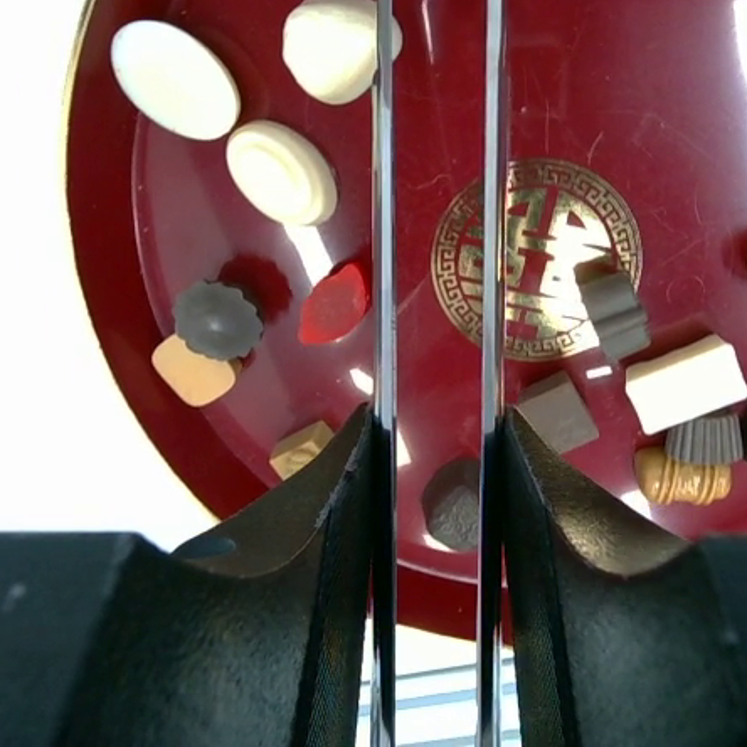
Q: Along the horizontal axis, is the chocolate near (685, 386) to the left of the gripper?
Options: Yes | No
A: No
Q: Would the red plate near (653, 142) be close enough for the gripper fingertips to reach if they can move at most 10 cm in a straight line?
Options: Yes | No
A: No
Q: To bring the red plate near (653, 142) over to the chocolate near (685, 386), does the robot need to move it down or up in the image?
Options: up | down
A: down
